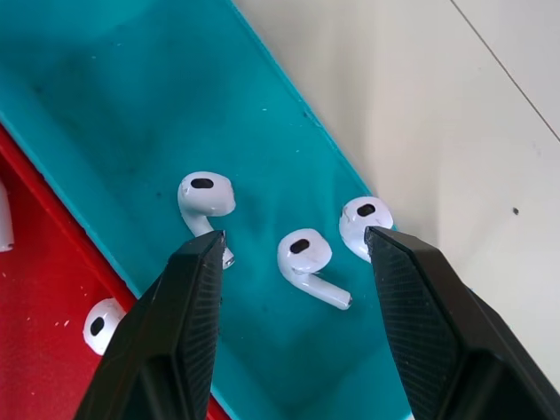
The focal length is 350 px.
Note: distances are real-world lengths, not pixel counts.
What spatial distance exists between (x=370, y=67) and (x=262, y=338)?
0.127 metres

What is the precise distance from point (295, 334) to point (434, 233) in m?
0.075

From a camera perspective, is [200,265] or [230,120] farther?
[230,120]

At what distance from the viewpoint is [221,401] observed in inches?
3.92

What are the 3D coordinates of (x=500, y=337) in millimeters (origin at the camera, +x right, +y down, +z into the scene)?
(39, 22, 62)

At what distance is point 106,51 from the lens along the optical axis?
0.497 ft

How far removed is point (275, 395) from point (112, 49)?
0.538 feet

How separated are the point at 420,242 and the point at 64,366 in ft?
0.474

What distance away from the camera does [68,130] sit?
14.6cm

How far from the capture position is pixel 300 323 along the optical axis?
0.491 feet

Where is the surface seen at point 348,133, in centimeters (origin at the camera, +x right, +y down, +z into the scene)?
(3.0, -3.4, 15.6)

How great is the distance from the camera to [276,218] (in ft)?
0.505

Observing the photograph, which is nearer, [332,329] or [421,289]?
[421,289]

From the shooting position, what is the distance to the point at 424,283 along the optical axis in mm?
69

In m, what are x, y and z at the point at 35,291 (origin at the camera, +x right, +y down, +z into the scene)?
(-0.098, 0.033, 0.139)

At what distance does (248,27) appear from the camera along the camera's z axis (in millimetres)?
154

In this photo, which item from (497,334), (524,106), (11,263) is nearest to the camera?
(497,334)

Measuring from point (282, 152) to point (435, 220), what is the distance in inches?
2.92

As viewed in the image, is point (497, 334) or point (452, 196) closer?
point (497, 334)

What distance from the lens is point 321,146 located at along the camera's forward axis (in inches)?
6.20

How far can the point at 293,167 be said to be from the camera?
15.7cm

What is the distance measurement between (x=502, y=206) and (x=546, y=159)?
3.1cm

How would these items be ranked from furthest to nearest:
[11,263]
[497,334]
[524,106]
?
[524,106] > [11,263] > [497,334]
